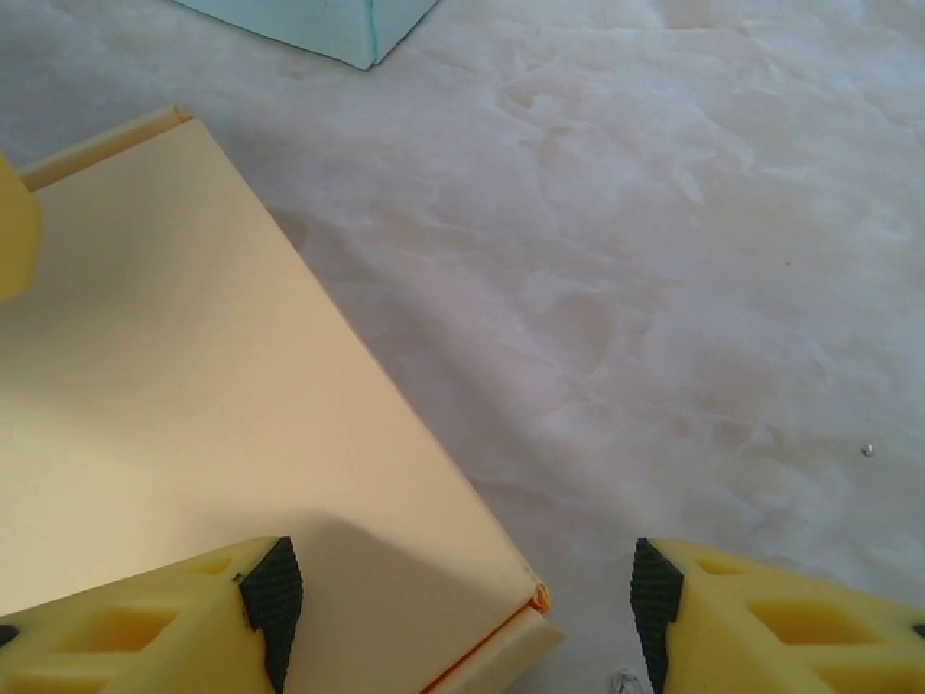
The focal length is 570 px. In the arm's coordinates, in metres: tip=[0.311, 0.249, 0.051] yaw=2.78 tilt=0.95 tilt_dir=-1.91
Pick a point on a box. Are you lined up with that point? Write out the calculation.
Box: at (188, 375)
Where the gripper would land, going straight down: (466, 569)
Error right in the image ~ -0.054 m
Error up in the image ~ 0.036 m
Image right, in the arm's axes = (cos(yaw), sin(yaw)) = (cos(2.78), sin(2.78)) = (-0.935, 0.354)
Image up, in the arm's axes = (-sin(yaw), cos(yaw)) = (-0.354, -0.935)
Move = error right * image right + error up * image up = -0.054 * (-0.935, 0.354) + 0.036 * (-0.354, -0.935) = (0.038, -0.053) m
New position = tip + move = (0.311, 0.249) + (0.038, -0.053) = (0.349, 0.196) m
Distance to move = sqrt(0.038**2 + (-0.053)**2) = 0.065 m
Lined up (within 0.02 m)? 0.065 >= 0.02, so no
